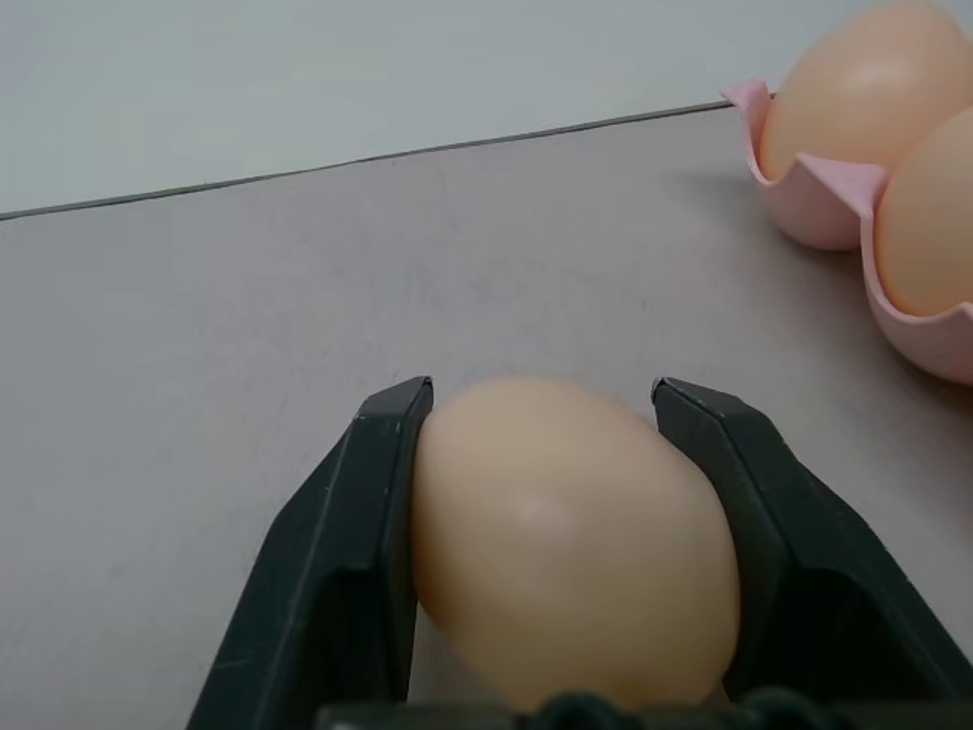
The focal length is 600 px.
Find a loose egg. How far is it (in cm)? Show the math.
Position in the image: (570, 542)
Opposite edges: (414, 545), (733, 540)
Span in pixels = √((733 − 414)² + (545 − 540)²) = 319 px
True span ≈ 3.8 cm
Depth = focal length × true span / span in pixels = 600 × 3.8 / 319 = 7.1 cm
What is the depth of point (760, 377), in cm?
12.2
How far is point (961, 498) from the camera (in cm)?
10.2
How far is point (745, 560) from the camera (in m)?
0.068
